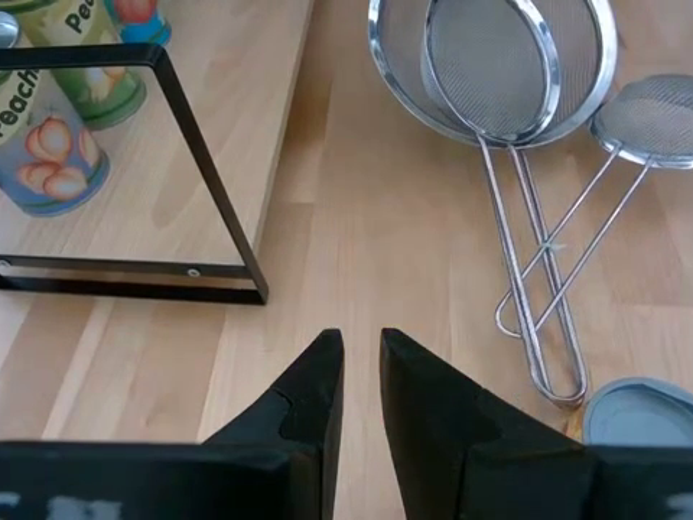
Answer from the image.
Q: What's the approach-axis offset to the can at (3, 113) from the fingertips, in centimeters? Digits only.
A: 16.2
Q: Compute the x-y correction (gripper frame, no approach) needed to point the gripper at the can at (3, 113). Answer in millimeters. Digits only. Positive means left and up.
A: (+176, +47)
